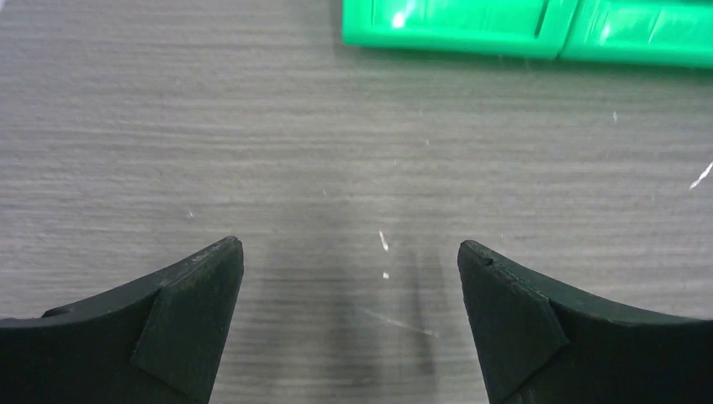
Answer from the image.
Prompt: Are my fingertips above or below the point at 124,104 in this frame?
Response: below

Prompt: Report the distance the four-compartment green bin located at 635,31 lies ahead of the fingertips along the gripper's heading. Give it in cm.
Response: 10.9

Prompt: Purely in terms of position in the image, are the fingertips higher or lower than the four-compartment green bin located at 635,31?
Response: lower

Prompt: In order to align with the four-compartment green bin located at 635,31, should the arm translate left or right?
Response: right

